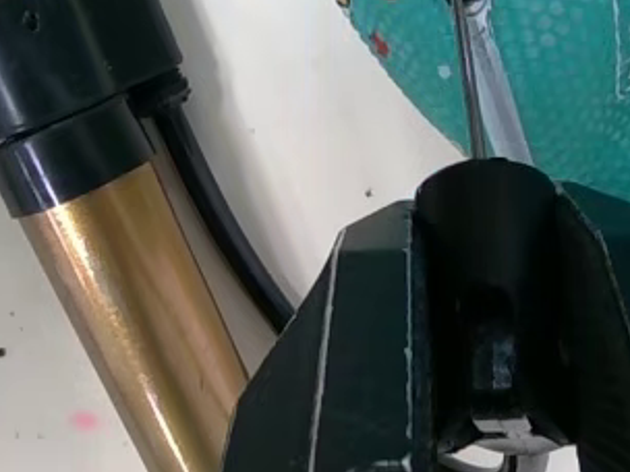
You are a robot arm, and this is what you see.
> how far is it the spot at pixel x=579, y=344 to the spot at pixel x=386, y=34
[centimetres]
Estimated: 6.3 centimetres.
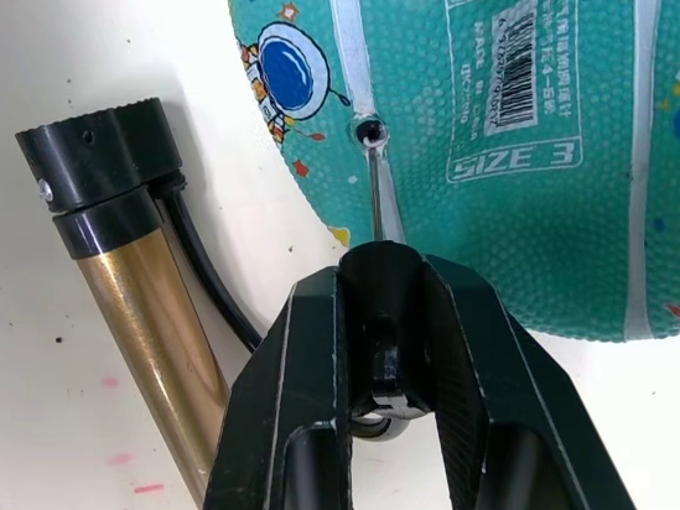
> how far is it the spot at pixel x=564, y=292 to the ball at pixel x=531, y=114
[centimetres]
Estimated: 4.2 centimetres.
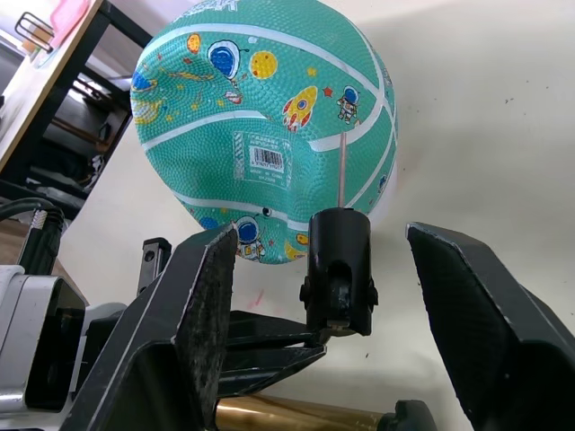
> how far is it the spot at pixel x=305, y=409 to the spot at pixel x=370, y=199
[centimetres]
Estimated: 12.5 centimetres.
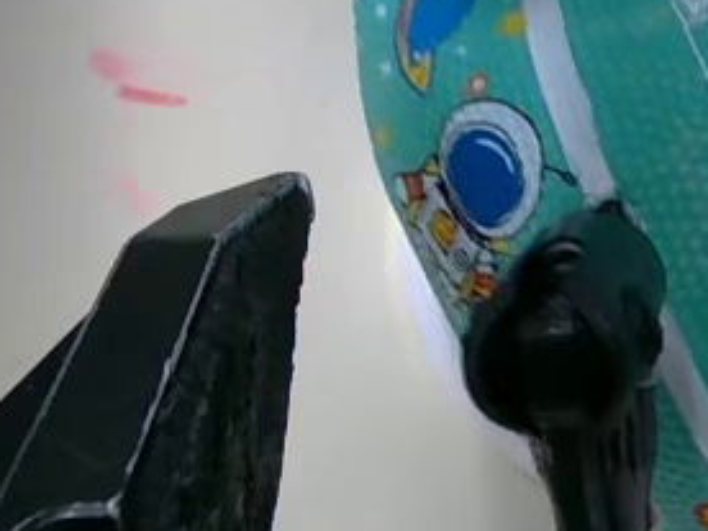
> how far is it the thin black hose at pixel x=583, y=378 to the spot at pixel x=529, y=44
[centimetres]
Estimated: 7.3 centimetres.
